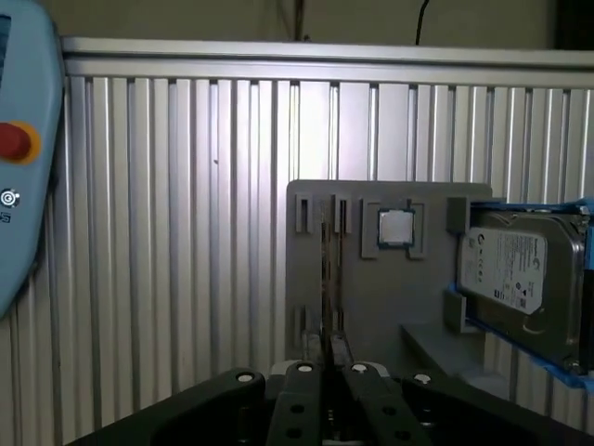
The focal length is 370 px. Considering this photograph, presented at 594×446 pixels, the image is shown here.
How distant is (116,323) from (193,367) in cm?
8.9

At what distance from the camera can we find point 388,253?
1.192ft

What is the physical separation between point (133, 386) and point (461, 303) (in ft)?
1.094

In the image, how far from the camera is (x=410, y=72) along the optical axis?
1.183 feet

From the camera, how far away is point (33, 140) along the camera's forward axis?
0.322 meters

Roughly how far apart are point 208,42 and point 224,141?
0.095m

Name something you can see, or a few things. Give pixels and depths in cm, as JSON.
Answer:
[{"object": "grey holder", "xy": [371, 298], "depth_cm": 36.6}]

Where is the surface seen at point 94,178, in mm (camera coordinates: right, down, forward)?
(-199, -47, 357)

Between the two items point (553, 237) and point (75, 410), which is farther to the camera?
point (75, 410)

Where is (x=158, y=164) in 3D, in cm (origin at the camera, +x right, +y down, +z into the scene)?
(-13.6, -6.1, 35.8)

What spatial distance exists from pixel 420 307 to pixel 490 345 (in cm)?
9.1

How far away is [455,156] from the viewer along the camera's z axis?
36.7 centimetres

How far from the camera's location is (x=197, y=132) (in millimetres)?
357

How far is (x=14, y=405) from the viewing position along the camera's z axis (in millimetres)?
370

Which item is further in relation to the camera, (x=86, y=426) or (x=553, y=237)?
(x=86, y=426)

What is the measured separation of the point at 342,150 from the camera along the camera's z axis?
1.191 ft

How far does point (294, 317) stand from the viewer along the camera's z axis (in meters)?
0.361
